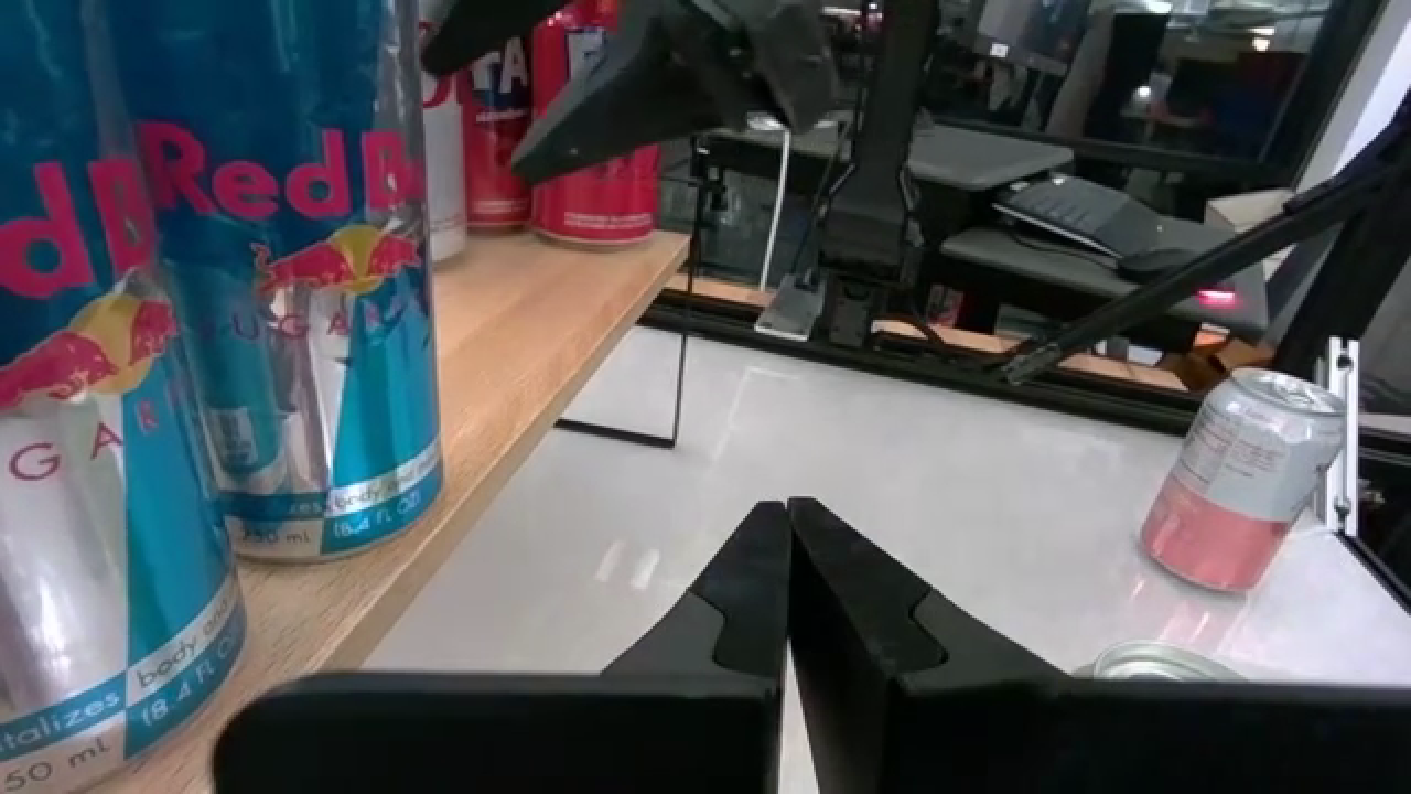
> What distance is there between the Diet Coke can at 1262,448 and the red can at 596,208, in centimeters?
36.6
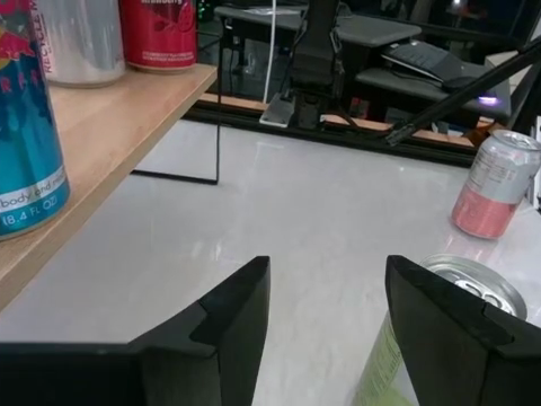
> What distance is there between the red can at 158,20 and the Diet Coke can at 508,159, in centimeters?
37.0
